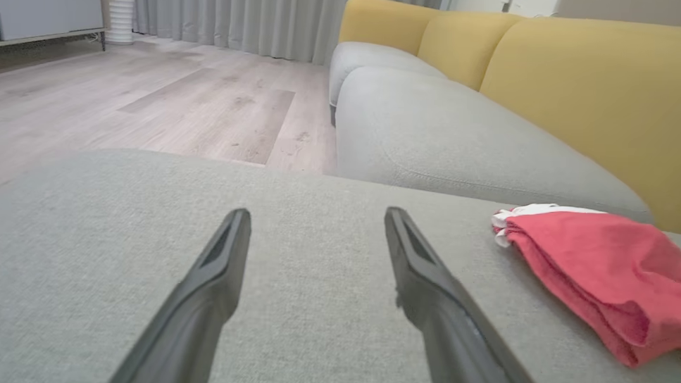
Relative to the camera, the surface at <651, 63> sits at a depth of 79.5 centimeters.
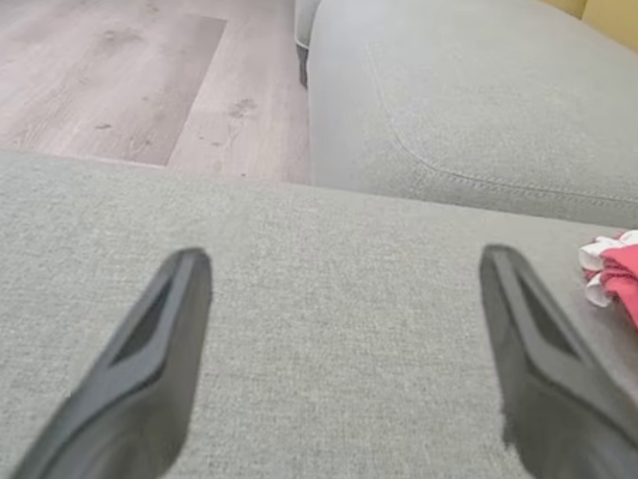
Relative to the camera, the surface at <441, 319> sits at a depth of 31.5 centimeters.
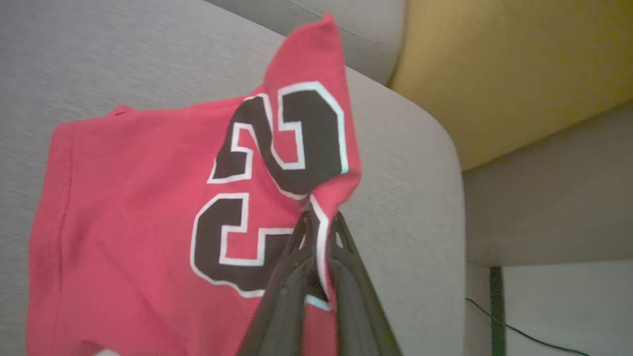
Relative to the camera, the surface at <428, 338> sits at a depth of 25.0 centimeters.
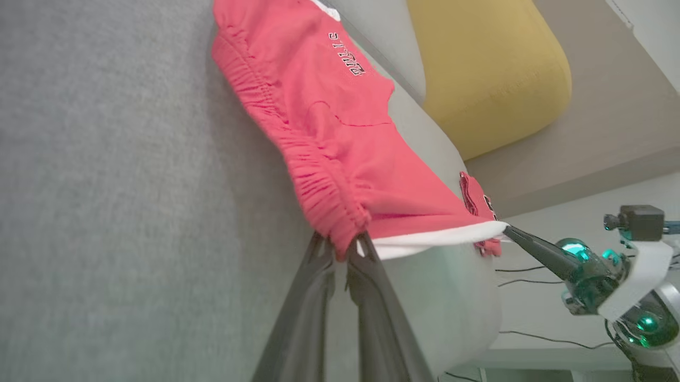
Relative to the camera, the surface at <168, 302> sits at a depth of 12.5 centimeters.
